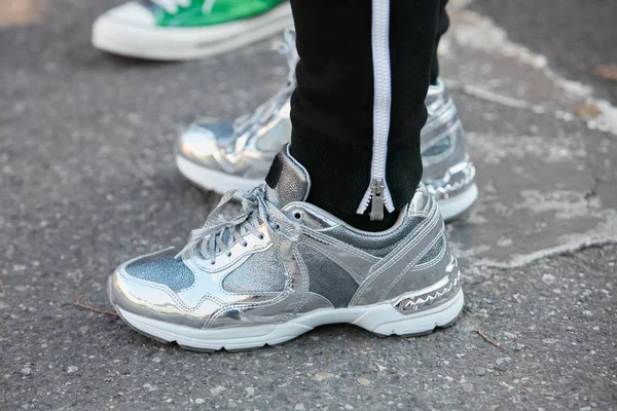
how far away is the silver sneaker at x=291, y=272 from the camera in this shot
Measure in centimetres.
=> approx. 92.7 centimetres
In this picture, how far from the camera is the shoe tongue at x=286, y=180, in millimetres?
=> approx. 916 millimetres
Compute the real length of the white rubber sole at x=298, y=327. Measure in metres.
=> approx. 0.264 metres
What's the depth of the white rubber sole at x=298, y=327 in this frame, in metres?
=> approx. 0.954 metres
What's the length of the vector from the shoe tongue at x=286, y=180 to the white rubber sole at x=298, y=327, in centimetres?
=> approx. 12.3 centimetres
